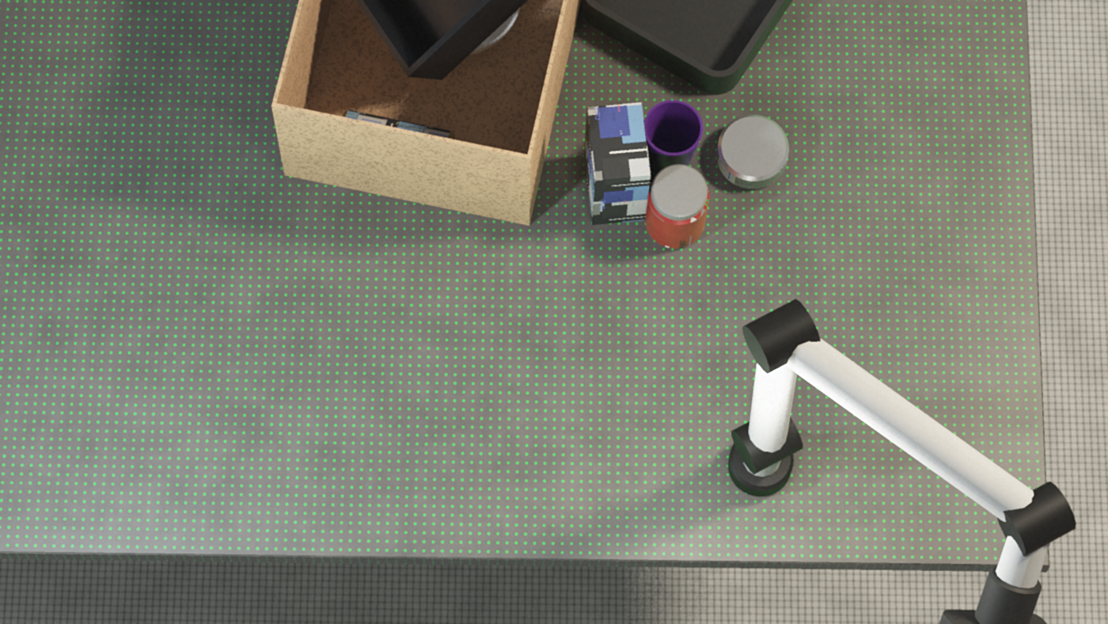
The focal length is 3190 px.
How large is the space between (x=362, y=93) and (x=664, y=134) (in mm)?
369

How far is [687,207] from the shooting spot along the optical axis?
370.4 cm

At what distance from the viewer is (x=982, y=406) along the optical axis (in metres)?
3.746

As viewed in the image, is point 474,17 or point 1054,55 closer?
point 474,17

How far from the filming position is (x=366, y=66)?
12.689ft

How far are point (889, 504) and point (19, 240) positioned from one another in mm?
1073

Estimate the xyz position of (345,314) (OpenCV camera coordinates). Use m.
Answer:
(-0.246, 0.003, 3.771)

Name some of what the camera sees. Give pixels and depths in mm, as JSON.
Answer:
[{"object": "can", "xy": [752, 151], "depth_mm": 3805}, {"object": "cup", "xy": [672, 134], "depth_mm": 3825}]

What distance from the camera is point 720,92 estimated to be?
385.9 centimetres

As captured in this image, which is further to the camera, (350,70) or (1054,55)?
(1054,55)

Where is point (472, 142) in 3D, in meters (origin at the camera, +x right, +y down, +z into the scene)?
(-0.098, -0.204, 3.839)

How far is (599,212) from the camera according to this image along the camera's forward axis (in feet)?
12.372

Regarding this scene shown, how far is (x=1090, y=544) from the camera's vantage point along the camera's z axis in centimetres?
466.1

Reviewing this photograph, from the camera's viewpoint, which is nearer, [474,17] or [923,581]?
[474,17]

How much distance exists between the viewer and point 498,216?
12.476ft

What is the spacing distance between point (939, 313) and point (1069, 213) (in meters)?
1.101

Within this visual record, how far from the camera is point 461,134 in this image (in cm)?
384.2

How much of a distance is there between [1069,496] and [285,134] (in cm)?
153.1
